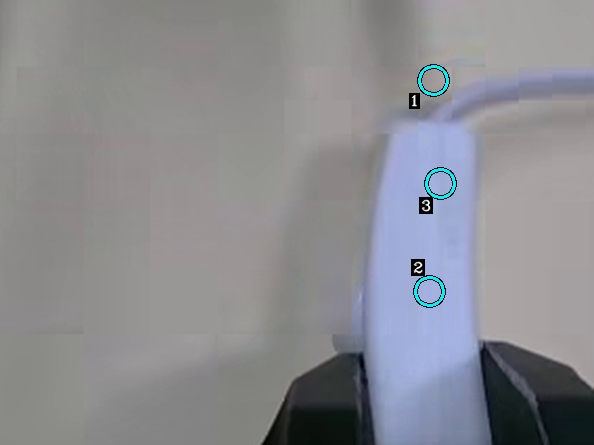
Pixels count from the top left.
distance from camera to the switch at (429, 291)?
Close to 96 millimeters.

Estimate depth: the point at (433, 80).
168 millimeters, roughly.

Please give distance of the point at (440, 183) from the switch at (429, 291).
I get 18 millimeters.

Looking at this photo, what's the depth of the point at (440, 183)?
The depth is 108 millimeters.

